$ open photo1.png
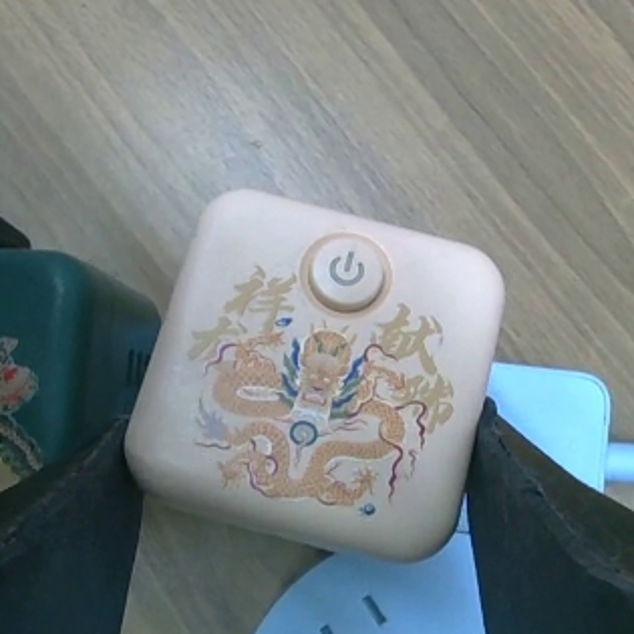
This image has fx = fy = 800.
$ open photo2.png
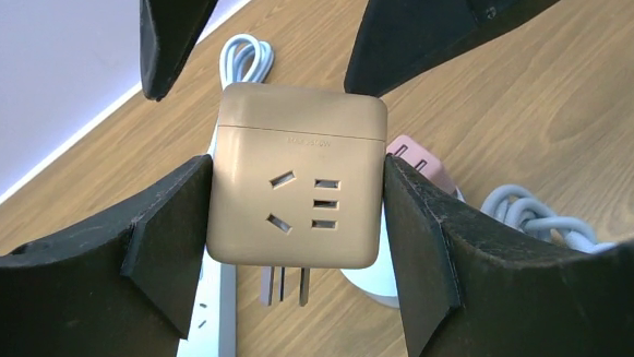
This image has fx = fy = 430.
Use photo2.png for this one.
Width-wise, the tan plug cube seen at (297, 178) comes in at 5.3 centimetres.
